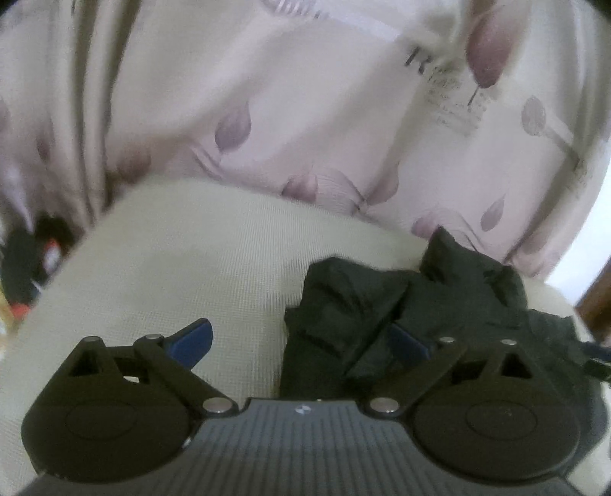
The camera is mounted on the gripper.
What's the depth to the spot at <356, 36>? Reply in plain English.
Answer: Approximately 30.3cm.
For this image, is the spot at <70, 344> less than 10cm away from the camera?
Answer: no
distance from camera to the spot at <345, 190>? Reply in plain English.
Answer: 47.2cm from the camera.
Check: the spot at <540, 189> nearer than 20cm to camera?
Answer: no
What depth would a depth sensor at the camera report for the spot at <288, 18>? Reply in plain English.
Answer: The depth is 28.1cm.
Along the viewing direction, how far away is the spot at <362, 53>? Reply in plain English.
Answer: About 32.1cm from the camera.
If I'm looking through this camera, how far away is the spot at <386, 250>? Reply in plain English.
Answer: Roughly 45.8cm.
